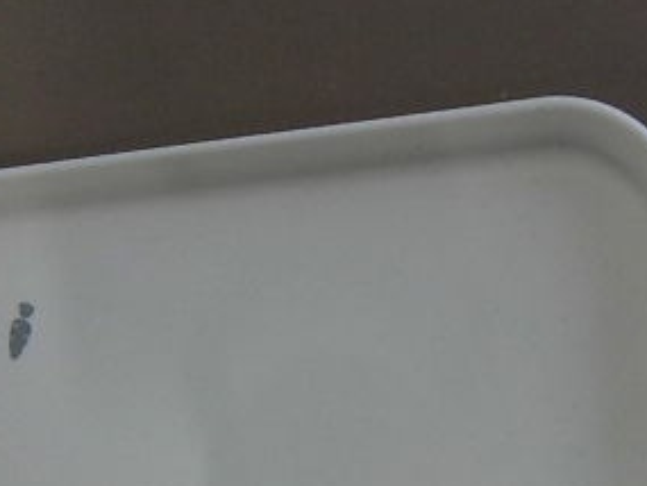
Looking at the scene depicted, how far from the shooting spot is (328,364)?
28.8 centimetres

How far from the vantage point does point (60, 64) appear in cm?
32.7

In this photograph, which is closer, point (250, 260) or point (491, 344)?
point (491, 344)

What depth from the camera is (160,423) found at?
0.304 m

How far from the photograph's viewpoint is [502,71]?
0.919ft

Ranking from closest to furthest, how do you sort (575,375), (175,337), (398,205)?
(575,375), (398,205), (175,337)

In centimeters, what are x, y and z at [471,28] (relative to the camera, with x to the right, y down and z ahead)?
(4.0, -5.7, 28.4)

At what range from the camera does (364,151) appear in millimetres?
288

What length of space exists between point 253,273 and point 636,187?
4.24 inches

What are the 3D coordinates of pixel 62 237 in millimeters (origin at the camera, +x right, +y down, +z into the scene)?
(-76, -1, 321)

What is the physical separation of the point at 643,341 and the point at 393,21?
0.360 feet

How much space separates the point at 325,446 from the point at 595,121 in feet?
0.369

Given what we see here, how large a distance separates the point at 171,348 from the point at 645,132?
14.4 centimetres

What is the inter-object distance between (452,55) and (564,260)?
6.3cm

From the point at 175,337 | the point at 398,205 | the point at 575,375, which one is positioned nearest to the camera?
the point at 575,375

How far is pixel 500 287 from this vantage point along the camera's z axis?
0.273 m

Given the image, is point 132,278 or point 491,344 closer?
point 491,344

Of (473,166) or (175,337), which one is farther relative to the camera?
(175,337)

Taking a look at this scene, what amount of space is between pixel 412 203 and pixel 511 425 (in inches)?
2.57

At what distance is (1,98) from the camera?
33.4 cm

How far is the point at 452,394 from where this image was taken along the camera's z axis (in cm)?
27.5

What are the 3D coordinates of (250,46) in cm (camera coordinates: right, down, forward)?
(-2.0, -5.5, 30.6)

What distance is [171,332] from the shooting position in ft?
1.002
